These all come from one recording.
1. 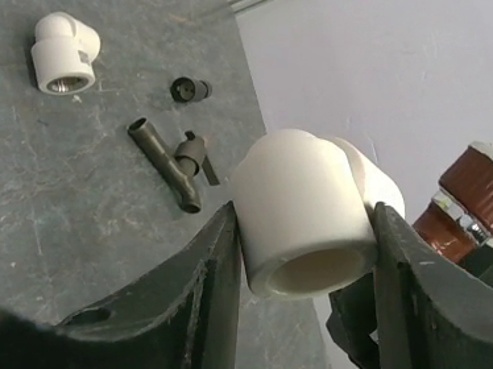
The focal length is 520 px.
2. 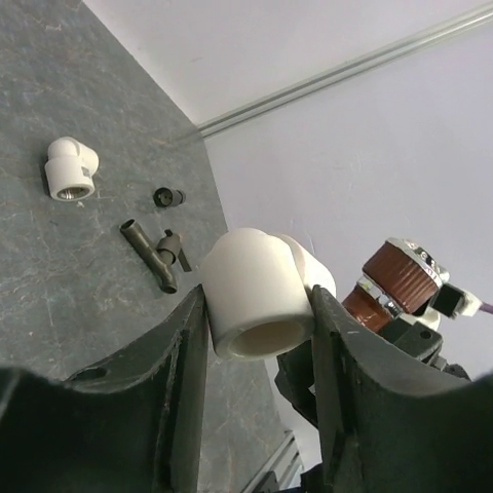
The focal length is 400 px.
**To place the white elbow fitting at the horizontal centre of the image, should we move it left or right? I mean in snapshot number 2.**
right

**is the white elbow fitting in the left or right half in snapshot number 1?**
left

